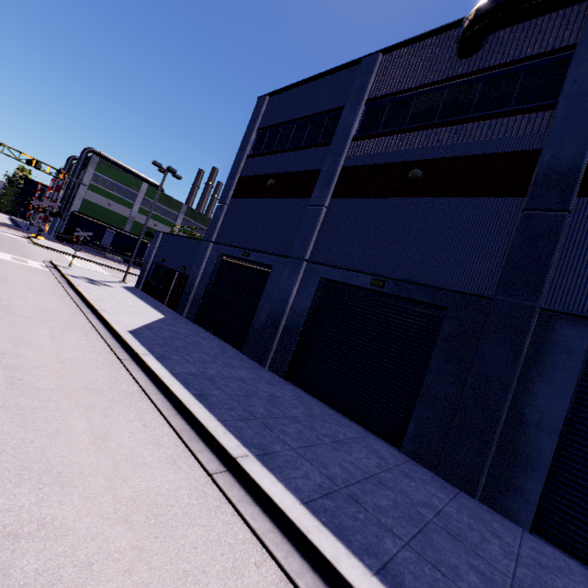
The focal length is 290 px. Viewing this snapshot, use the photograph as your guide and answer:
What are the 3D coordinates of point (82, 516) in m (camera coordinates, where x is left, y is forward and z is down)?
(2.41, 3.34, 2.53)

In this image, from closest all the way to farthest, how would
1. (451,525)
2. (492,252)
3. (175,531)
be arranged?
(175,531) < (451,525) < (492,252)

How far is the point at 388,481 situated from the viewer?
629cm

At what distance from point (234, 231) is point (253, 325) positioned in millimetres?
6277

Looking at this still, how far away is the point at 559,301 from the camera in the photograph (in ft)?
23.4

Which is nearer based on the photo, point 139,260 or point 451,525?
point 451,525

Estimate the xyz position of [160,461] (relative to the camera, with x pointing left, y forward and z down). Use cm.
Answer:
(215, 473, 270)

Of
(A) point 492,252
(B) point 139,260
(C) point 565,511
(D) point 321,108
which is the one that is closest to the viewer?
(C) point 565,511

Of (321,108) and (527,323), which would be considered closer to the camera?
(527,323)

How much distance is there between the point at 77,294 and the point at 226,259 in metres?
7.55

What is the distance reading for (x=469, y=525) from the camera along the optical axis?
18.7 ft

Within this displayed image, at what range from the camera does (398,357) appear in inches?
376

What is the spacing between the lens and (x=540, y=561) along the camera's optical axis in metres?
5.36

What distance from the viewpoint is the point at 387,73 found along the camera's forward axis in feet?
42.0

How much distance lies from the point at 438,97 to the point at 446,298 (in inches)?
308

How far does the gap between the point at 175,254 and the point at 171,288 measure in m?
2.59

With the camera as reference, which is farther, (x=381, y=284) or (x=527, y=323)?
(x=381, y=284)

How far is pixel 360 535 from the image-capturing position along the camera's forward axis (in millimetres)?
4312

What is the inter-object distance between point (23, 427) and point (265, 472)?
12.3 ft

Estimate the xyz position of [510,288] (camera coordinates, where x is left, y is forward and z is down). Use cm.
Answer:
(-565, 768, -16)

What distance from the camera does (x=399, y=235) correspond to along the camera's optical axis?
10344 mm

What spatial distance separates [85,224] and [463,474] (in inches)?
2116

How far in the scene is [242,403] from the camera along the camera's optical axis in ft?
25.1
